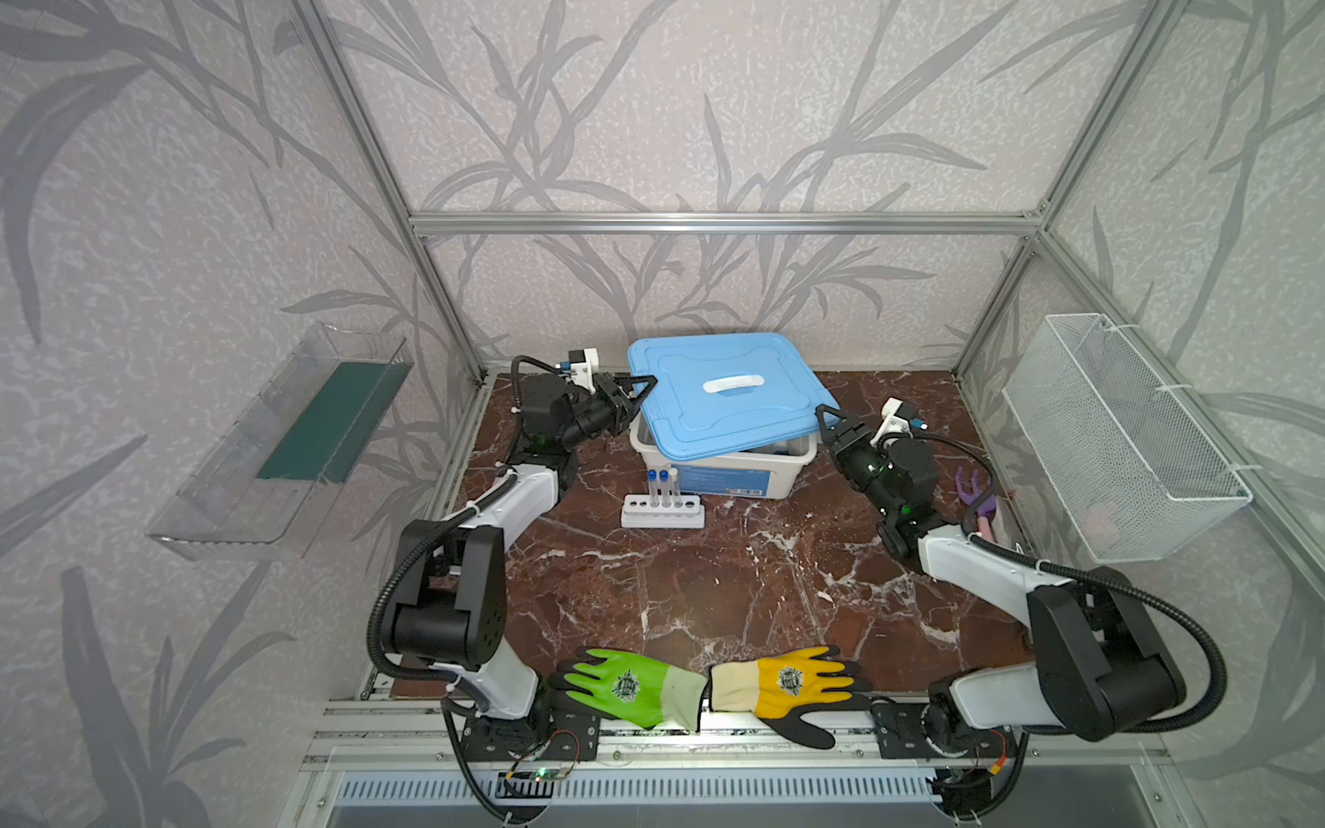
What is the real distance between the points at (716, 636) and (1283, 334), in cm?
84.6
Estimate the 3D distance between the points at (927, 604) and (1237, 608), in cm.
38.5
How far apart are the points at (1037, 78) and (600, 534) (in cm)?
106.7
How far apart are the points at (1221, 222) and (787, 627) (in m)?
0.84
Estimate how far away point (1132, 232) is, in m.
0.81
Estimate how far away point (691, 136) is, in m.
0.88
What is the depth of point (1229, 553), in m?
0.66
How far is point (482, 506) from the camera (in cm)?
54.7
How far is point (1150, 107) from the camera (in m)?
0.77
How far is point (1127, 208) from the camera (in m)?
0.81
